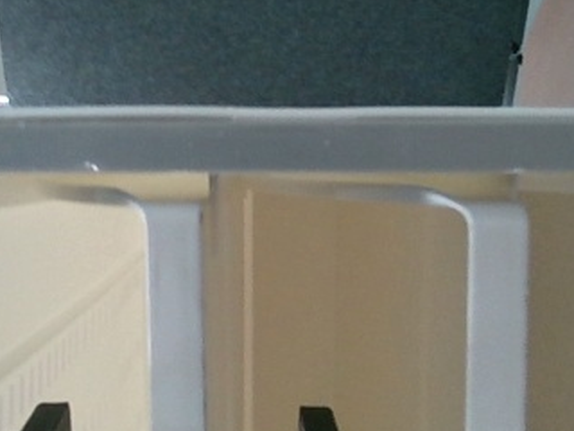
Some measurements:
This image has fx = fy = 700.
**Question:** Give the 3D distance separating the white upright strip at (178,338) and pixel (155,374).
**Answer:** around 1cm

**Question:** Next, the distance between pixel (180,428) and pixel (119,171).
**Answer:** around 6cm

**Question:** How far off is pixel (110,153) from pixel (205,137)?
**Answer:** around 2cm

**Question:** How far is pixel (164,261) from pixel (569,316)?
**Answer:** around 14cm

